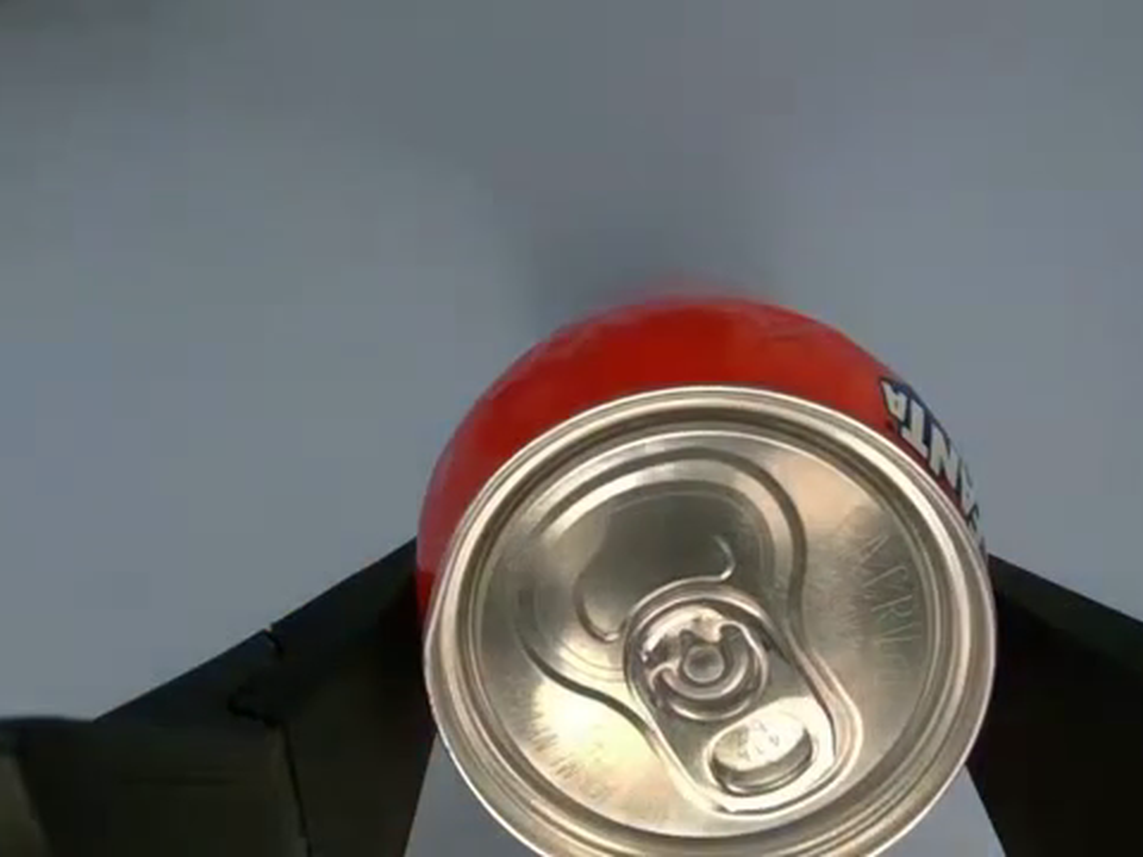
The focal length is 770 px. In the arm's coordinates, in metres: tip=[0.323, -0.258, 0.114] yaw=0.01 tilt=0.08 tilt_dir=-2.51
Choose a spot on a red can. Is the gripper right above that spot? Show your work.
Red can: at (706, 477)
Going straight down, the gripper lands at: (686, 571)
Offset right in the picture: about 0.001 m
Offset up in the picture: about 0.027 m
Picture right, in the arm's axes = (cos(yaw), sin(yaw)) = (cos(0.01), sin(0.01)) = (1.000, 0.010)
Picture up, in the arm's axes = (-sin(yaw), cos(yaw)) = (-0.010, 1.000)
Move = offset right * picture right + offset up * picture up = 0.001 * (1.000, 0.010) + 0.027 * (-0.010, 1.000) = (0.001, 0.027) m
Goal = tip + move = (0.323, -0.258) + (0.001, 0.027) = (0.324, -0.231) m
Length of the move = sqrt(0.001^2 + 0.027^2) = 0.027 m
Lined up (within 0.02 m)? 0.027 >= 0.02, so no
